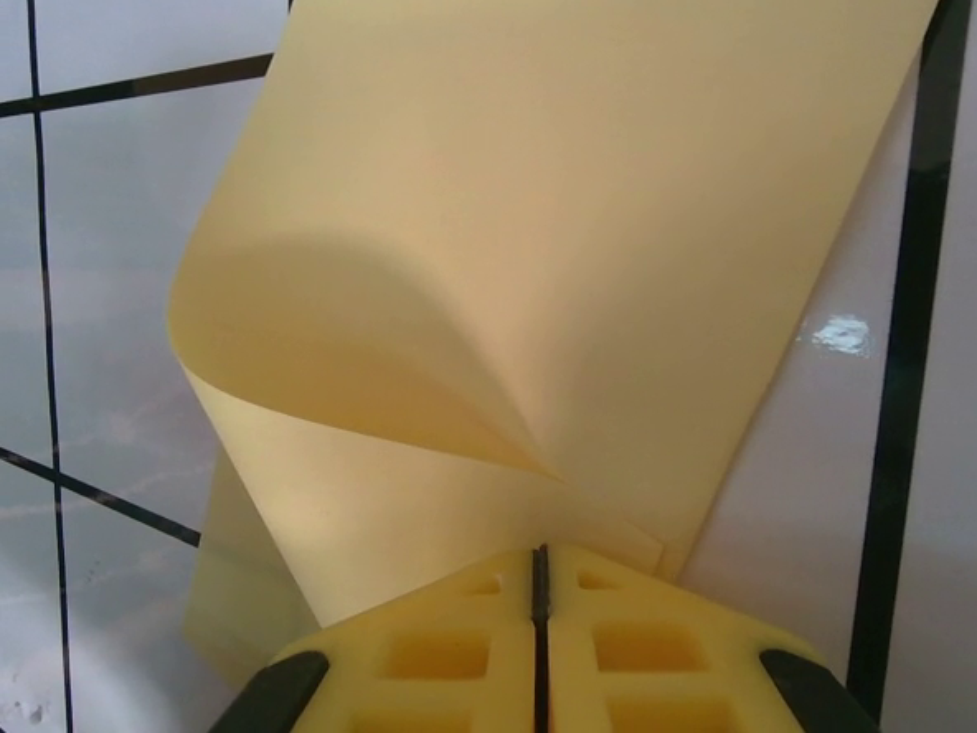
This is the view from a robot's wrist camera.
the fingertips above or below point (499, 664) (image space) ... Above.
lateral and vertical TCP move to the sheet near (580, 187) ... Right by 0.5 centimeters, up by 5.2 centimeters.
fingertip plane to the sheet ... 2.1 centimeters.
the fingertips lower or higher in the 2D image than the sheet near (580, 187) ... Lower.
